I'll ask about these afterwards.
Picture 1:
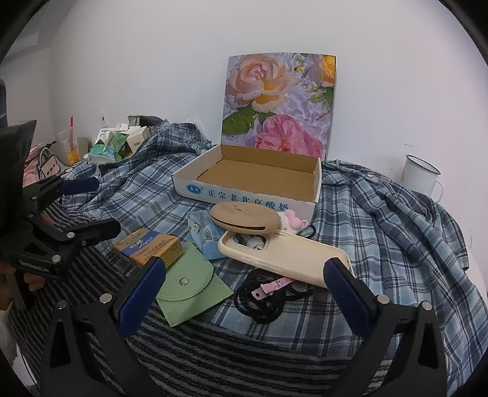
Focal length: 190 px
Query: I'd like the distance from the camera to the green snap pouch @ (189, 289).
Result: 16.4 centimetres.
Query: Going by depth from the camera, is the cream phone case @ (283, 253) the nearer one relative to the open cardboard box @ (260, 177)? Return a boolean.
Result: True
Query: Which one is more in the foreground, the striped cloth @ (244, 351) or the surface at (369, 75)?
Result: The striped cloth @ (244, 351).
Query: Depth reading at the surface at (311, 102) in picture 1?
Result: 37.4 centimetres.
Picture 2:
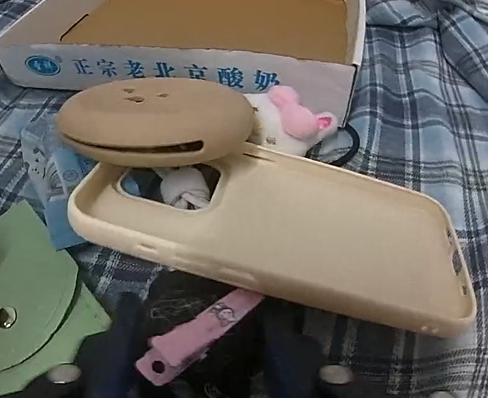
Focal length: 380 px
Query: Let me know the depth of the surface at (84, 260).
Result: 14.5 centimetres.
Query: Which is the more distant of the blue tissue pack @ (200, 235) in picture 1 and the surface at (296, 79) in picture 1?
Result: The surface at (296, 79) in picture 1.
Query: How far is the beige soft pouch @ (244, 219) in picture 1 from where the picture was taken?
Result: 19.5 centimetres.
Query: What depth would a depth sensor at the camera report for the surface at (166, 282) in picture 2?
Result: 11.3 centimetres.
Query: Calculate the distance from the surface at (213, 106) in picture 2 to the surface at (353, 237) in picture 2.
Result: 7.0 centimetres.
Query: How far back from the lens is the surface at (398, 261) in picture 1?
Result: 18.3 centimetres.
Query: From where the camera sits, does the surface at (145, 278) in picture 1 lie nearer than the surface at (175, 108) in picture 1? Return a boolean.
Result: True
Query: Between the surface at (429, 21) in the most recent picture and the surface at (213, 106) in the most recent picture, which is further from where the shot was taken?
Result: The surface at (429, 21) in the most recent picture.
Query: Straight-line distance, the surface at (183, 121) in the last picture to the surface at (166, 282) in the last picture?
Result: 5.5 centimetres.
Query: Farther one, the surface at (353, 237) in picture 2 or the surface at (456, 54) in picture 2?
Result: The surface at (456, 54) in picture 2.
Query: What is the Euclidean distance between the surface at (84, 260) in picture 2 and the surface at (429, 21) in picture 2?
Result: 31.0 centimetres.
